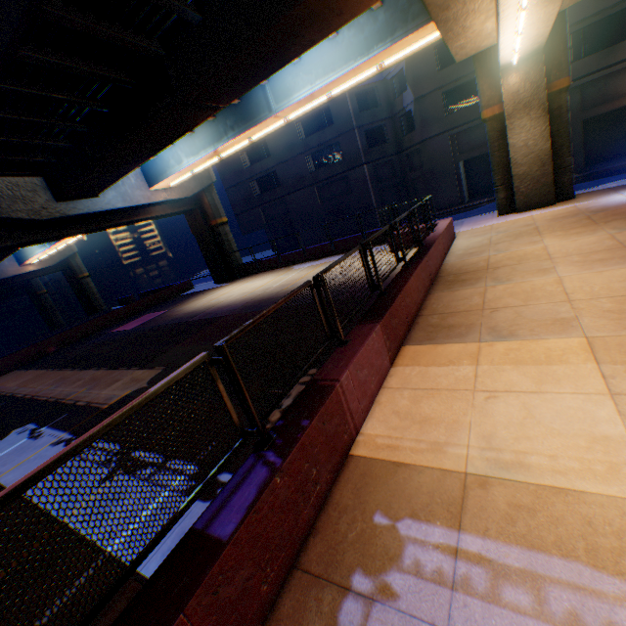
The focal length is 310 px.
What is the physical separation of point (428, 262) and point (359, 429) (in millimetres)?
6600

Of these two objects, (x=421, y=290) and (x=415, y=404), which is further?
(x=421, y=290)

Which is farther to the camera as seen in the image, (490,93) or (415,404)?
(490,93)

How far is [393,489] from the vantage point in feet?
11.8

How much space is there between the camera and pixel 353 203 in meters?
30.1

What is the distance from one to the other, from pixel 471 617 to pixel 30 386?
18.0m

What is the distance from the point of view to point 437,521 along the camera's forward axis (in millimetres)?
3123

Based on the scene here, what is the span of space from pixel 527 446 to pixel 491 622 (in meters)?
1.84

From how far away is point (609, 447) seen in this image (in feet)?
10.7

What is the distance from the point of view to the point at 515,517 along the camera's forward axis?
2.93 metres

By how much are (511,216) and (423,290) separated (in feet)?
32.6

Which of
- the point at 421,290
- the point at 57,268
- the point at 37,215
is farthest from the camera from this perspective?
the point at 57,268

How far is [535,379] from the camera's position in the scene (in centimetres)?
452

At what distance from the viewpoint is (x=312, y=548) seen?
328cm

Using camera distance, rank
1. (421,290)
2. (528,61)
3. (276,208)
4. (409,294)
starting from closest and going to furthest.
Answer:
(409,294) → (421,290) → (528,61) → (276,208)

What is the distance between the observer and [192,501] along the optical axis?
297cm

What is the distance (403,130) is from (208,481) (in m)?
31.7

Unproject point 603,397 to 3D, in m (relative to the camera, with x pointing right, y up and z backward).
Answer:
(3.58, -1.04, -3.86)

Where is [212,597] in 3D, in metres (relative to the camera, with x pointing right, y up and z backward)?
(-0.77, -2.18, -2.40)

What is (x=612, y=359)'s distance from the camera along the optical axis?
4.40 meters

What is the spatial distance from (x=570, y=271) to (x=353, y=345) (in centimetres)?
608

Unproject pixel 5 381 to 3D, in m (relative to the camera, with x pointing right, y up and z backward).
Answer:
(-16.51, -3.70, -16.80)

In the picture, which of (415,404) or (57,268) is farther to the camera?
(57,268)
